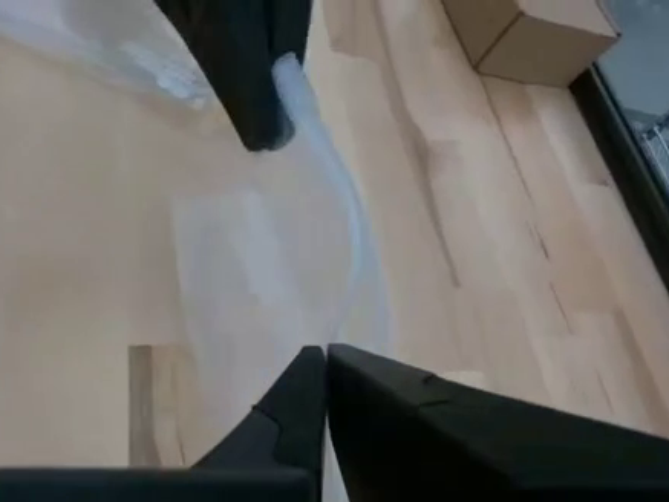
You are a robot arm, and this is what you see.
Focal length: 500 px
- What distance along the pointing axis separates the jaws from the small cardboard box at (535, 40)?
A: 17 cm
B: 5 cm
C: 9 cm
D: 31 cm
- D: 31 cm
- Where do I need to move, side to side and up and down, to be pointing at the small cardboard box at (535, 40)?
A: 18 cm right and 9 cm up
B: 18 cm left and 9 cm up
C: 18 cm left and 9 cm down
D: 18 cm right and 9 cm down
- A: 18 cm right and 9 cm up
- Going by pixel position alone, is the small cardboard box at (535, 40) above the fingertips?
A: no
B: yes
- B: yes
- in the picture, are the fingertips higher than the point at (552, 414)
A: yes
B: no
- A: yes
